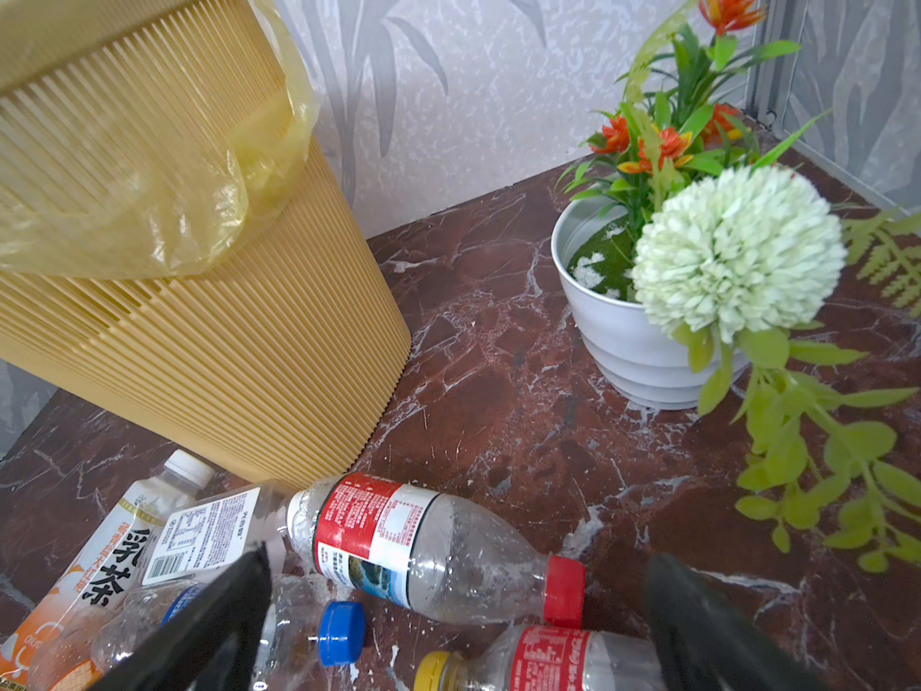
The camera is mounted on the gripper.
Q: Would turning the camera to the right make the flower pot @ (640, 358) drift toward the edge of the frame?
A: No
Q: If the flower pot @ (640, 358) were slid sideways to the nearer side edge of the photo, which edge would it reach, right or left?
A: Right
Q: If the robot collected items in top-down order as shown in the photo, which of the potted plant @ (702, 248) or the bottle @ (537, 658) would be collected later?
A: The bottle
